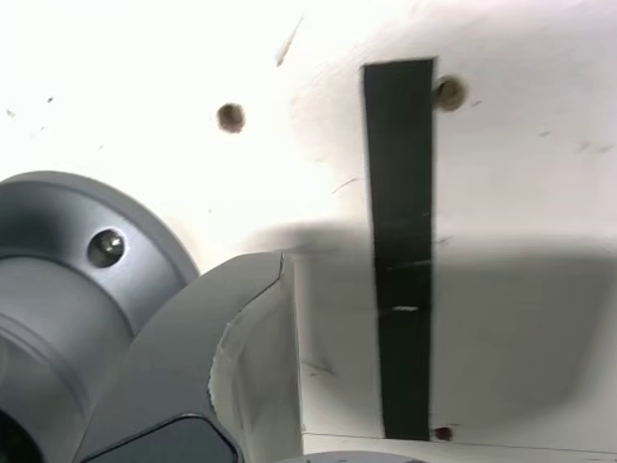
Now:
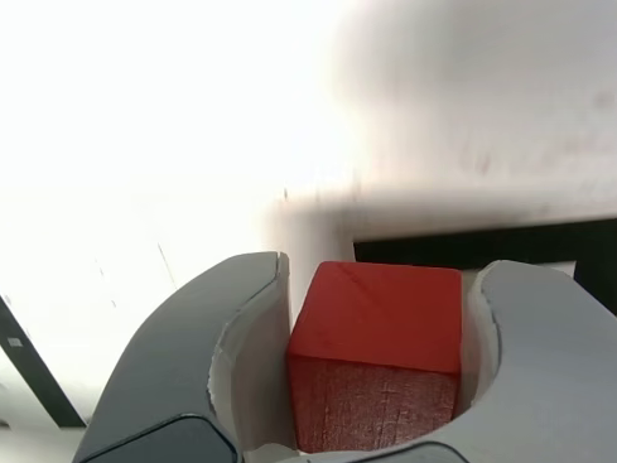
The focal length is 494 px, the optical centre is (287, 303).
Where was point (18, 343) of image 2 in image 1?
[408, 311]
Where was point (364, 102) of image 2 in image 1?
out of view
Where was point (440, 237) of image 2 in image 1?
out of view
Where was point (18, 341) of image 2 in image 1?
[412, 307]
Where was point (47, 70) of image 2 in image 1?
out of view
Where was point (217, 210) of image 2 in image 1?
out of view
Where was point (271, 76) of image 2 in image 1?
out of view
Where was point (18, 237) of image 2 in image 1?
[538, 138]
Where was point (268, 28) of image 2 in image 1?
out of view
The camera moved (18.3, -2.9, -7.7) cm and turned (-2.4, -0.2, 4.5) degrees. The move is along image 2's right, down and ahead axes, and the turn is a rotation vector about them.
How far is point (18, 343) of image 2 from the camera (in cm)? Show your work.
Same point in image 1: (408, 311)
Lens distortion: small
Corrected for the turn = (408, 311) rotated by (2.4, 0.2, -4.5) degrees = (409, 281)
Disparity in x = 409 − 18 = 391 px
Pixels from centre = 409 − 287 = 122 px
Depth = (focal length × move right − pixels from centre × move ahead) ÷ disparity = (494 × 18.3 − 122 × (-7.7)) ÷ 391 = (9040.2 − (-939.4)) ÷ 391 = 9979.6 ÷ 391 = 25.5 cm
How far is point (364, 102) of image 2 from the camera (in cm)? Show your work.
Same point in image 1: out of view, so can't triangulate
Depth ≈ 15.7 cm
